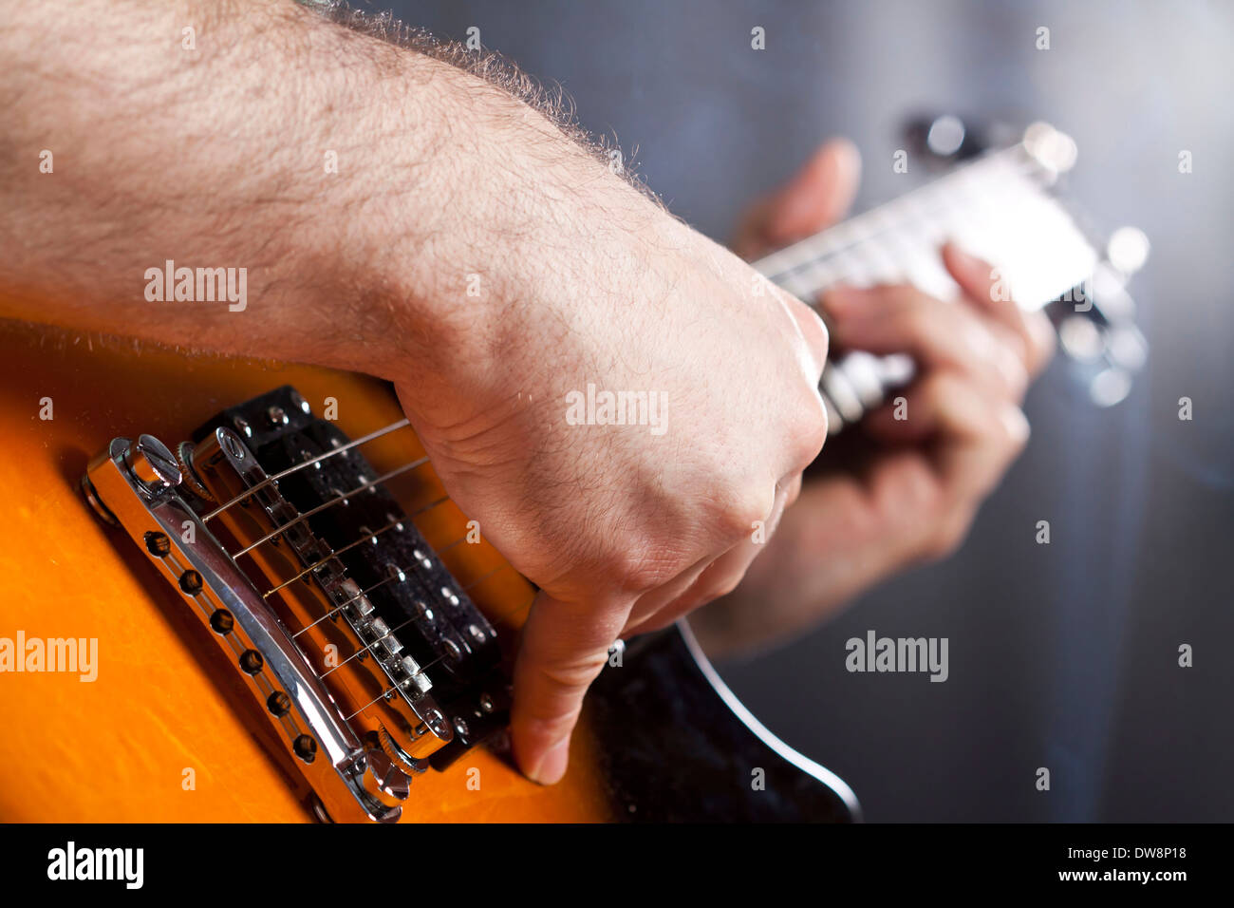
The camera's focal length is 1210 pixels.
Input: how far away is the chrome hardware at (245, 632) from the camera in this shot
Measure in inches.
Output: 9.6 in.
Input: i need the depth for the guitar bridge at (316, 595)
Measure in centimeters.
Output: 26.1 cm.
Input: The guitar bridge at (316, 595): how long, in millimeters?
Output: 96 mm.
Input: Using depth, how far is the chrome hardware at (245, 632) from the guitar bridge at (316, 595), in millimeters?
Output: 20 mm.
